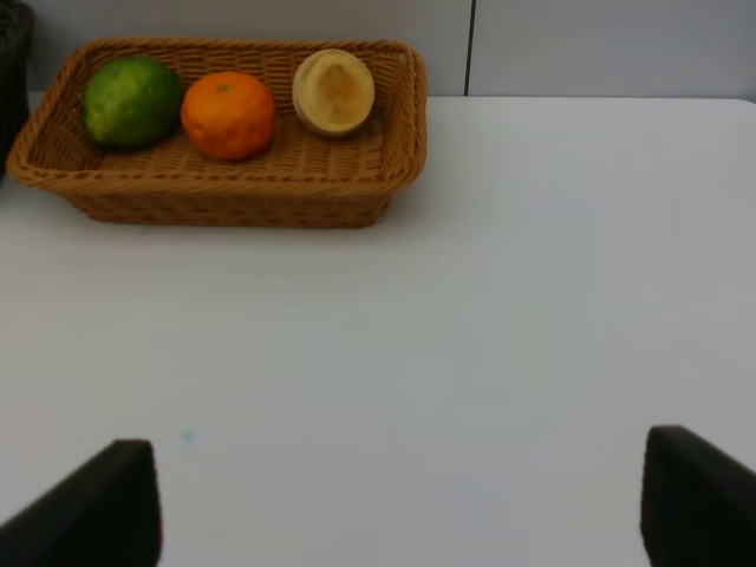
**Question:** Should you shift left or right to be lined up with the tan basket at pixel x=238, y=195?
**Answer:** Left

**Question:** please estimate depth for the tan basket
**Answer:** 0.541m

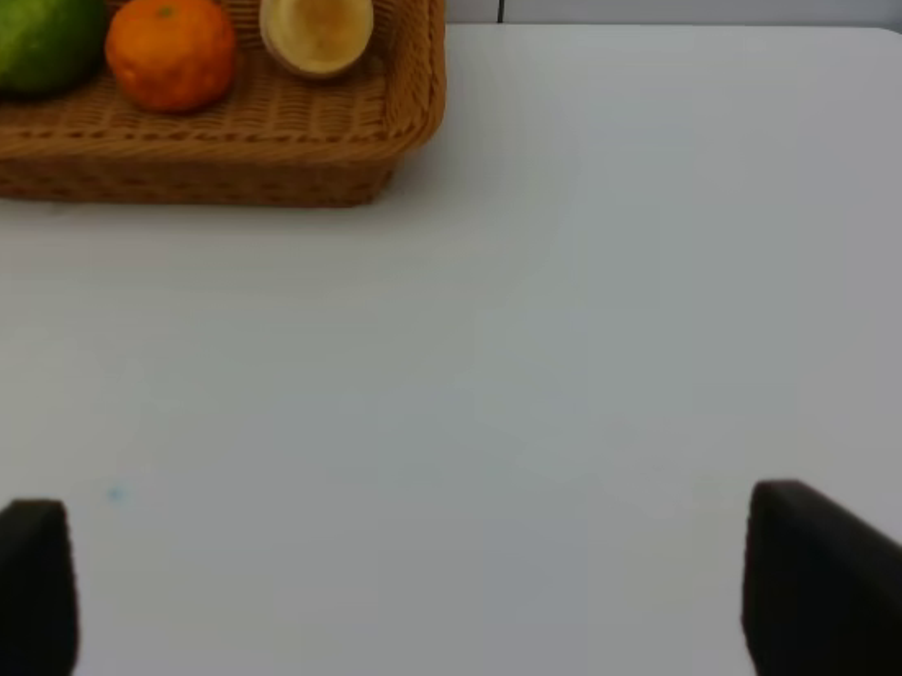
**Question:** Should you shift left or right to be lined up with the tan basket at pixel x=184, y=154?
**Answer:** Left

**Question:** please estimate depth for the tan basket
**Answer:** 0.534m

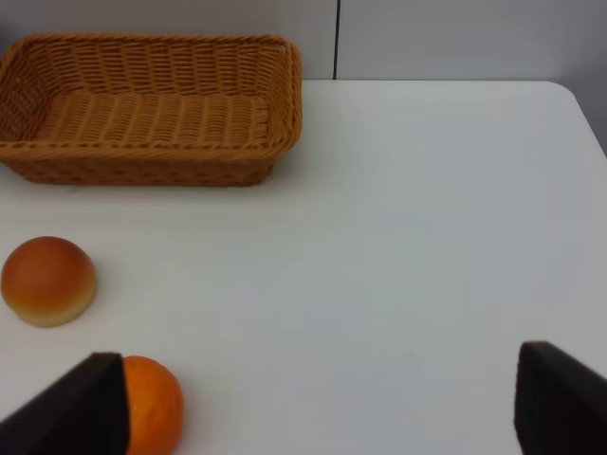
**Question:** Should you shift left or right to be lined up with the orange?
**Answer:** Left

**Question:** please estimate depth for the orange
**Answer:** 0.343m

